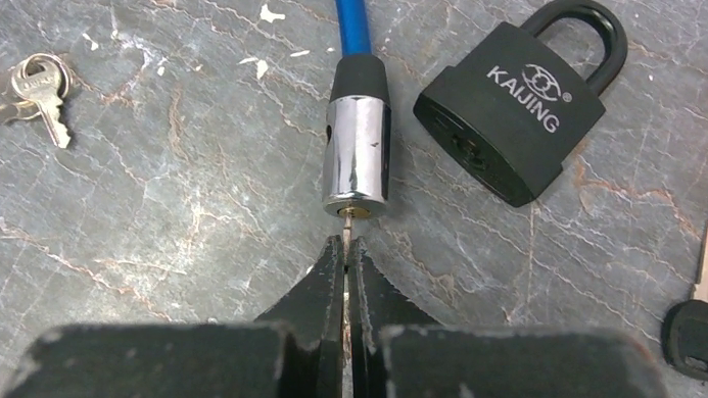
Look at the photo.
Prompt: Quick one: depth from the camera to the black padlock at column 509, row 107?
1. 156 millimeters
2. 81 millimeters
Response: 1

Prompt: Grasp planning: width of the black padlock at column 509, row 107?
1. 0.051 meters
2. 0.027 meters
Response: 1

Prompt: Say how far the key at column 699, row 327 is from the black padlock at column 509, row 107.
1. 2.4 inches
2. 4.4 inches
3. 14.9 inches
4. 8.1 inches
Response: 2

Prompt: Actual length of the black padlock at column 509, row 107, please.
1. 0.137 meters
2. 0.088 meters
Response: 2

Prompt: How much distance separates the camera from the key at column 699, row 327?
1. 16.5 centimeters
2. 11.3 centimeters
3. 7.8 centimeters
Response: 1

